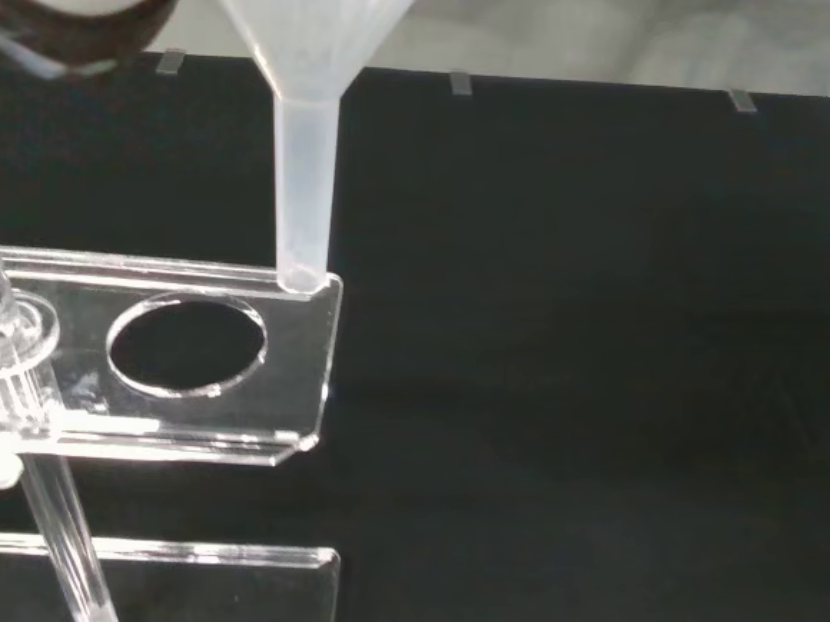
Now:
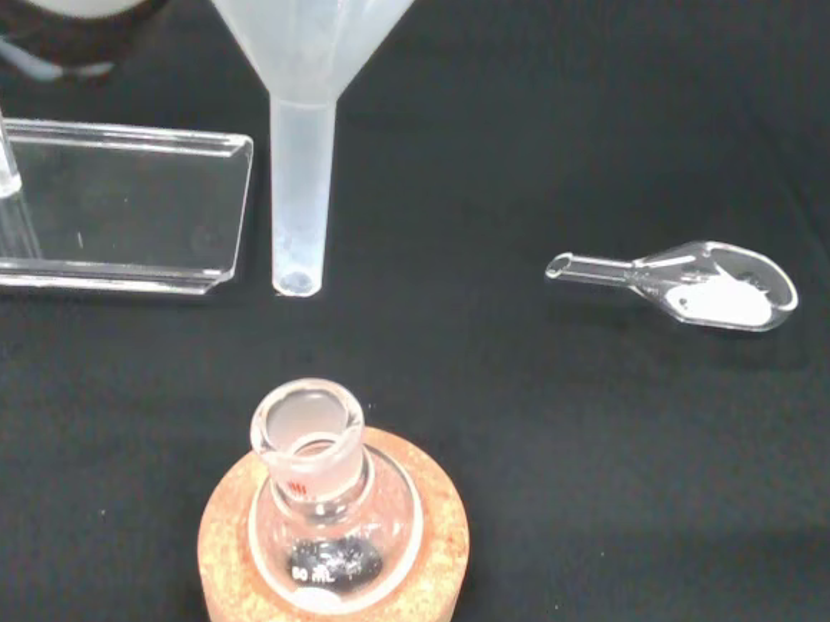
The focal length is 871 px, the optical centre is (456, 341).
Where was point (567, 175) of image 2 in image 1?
[652, 580]
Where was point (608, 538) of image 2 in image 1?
out of view
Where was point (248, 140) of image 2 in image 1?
[333, 553]
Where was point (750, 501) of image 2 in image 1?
out of view
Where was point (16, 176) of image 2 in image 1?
[116, 616]
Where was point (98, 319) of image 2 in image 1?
out of view
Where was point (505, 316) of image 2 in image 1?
out of view
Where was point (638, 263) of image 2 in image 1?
out of view
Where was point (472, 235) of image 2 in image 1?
out of view
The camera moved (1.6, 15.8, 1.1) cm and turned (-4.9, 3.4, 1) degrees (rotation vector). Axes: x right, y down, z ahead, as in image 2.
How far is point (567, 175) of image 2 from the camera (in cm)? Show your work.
In image 1: (652, 580)
Lens distortion: small
Corrected for the turn = (652, 580) rotated by (4.9, -3.4, -1) degrees = (598, 496)
Parallax in y = 496 - 175 = 321 px
Pixels from centre = 496 - 341 = 155 px
Depth = (focal length * move down - pixels from centre * move ahead) / parallax = (871 * 15.8 - 155 * 1.1) / 321 = (13761.8 - 170.5) / 321 = 13591.3 / 321 = 42.3 cm
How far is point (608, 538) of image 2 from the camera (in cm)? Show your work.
In image 1: out of view, so can't triangulate
Estimated depth ≈ 29.0 cm
